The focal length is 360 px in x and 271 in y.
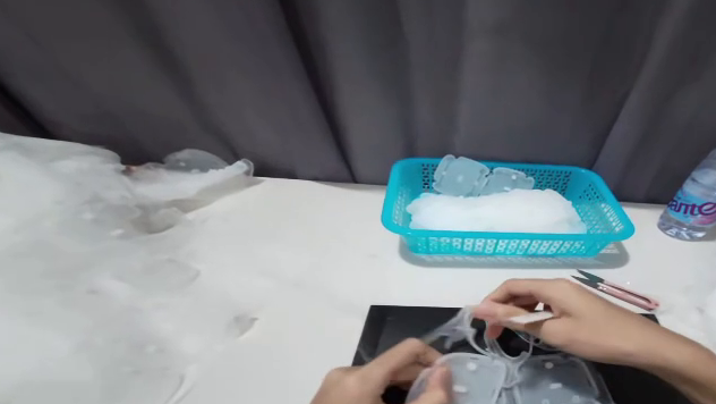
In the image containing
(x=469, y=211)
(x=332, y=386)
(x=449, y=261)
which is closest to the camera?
(x=332, y=386)

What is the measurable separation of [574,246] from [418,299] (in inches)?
7.68

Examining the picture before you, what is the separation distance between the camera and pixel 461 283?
377 mm

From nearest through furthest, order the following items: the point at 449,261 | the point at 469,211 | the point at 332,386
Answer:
the point at 332,386 → the point at 449,261 → the point at 469,211

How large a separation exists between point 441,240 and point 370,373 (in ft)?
0.702

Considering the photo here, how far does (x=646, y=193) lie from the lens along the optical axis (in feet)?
1.544

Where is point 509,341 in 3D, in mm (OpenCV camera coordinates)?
(126, 164, 289)

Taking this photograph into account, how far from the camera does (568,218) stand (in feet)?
1.367

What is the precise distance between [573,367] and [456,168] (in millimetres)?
371

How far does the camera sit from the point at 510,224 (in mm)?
424

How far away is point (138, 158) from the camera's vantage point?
651mm

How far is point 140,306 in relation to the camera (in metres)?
0.369

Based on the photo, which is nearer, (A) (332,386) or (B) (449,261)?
(A) (332,386)

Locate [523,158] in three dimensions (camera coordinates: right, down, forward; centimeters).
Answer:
(21.4, -8.7, 48.6)

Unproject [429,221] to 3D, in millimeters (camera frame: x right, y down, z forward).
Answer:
(82, 27, 464)

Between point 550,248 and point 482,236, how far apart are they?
85 millimetres

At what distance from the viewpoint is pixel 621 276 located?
34.4 cm

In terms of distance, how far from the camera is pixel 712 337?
0.775ft

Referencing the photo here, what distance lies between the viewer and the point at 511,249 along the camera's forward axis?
38.2cm

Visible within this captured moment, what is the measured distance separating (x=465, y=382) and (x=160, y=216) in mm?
407

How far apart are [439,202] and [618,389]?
1.120 feet

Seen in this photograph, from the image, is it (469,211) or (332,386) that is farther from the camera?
(469,211)
